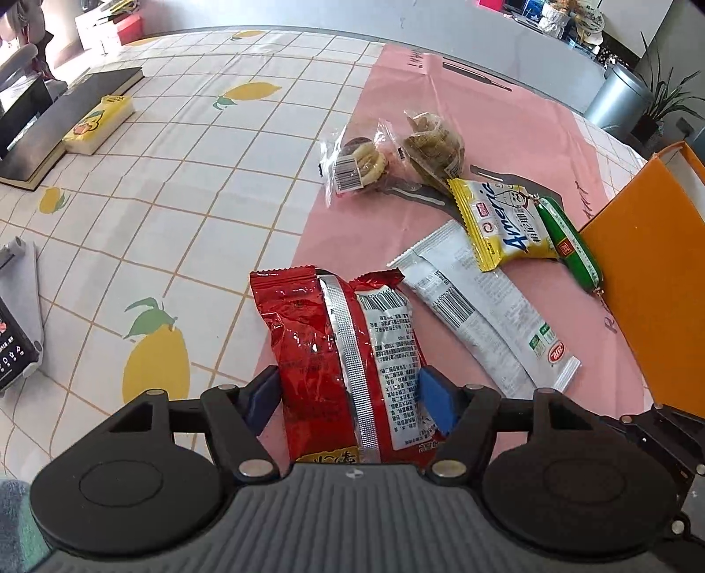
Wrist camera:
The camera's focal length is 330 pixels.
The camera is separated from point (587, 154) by 0.304m.
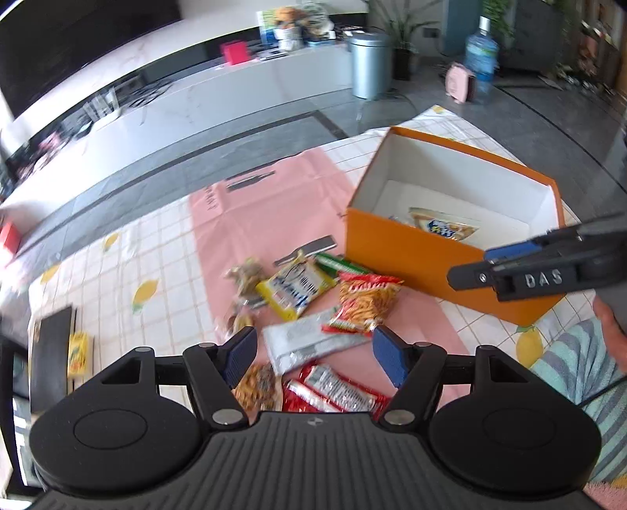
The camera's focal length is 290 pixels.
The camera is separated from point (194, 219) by 0.499m.
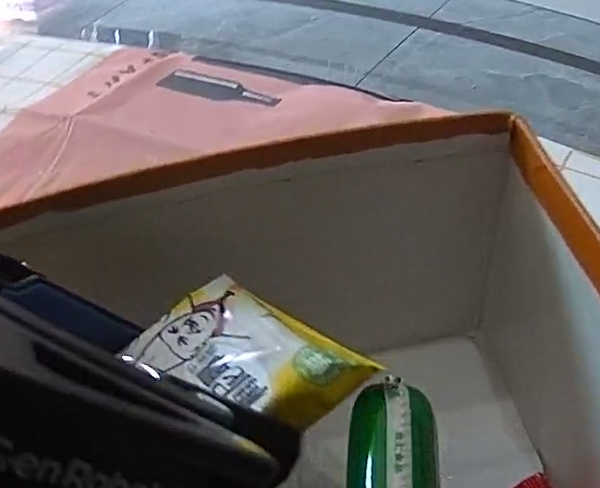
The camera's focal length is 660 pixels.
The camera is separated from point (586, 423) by 0.185m.
